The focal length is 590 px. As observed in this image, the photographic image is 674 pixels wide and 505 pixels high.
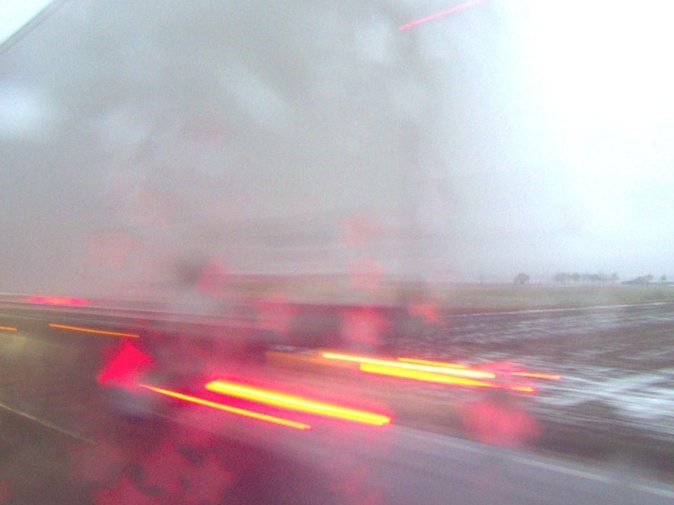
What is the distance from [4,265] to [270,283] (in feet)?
14.3

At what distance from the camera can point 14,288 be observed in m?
5.73

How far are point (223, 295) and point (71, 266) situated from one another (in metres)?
2.33

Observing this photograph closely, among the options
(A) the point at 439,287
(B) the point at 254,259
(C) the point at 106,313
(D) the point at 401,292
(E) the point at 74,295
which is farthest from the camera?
(E) the point at 74,295

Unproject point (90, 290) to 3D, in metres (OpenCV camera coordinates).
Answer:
(-1.86, 0.28, 4.73)

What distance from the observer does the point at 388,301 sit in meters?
2.61

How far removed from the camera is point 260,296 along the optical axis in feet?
10.3

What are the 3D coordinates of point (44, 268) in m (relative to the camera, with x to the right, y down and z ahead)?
(-2.51, 0.14, 5.43)

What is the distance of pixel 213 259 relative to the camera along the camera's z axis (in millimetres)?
3444

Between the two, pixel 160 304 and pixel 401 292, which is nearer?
pixel 401 292

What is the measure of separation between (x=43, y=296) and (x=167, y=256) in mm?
2175

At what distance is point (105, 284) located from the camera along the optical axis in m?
4.47

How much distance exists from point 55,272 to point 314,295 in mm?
3234

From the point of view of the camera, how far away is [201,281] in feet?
11.6

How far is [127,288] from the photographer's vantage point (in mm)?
4242

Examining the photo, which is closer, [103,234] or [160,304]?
[160,304]

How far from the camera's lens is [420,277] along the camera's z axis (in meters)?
2.42

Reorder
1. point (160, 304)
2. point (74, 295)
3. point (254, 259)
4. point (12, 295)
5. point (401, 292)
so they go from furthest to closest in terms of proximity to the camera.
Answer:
point (12, 295) → point (74, 295) → point (160, 304) → point (254, 259) → point (401, 292)

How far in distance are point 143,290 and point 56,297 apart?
1569 millimetres

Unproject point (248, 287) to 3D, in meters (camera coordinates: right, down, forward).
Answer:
(-0.47, 0.18, 3.25)

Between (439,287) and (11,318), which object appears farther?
(11,318)

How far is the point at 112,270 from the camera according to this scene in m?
4.38

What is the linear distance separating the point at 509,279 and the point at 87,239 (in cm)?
382
